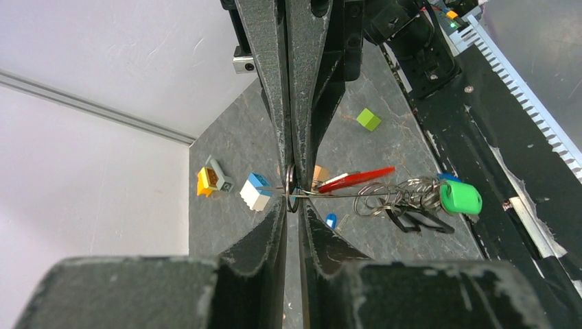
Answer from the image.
[request] Width across the green key, please. [millimetres]
[reply] 20 millimeters
[request] Distance of the green key from the lens (millimetres)?
[reply] 195 millimeters
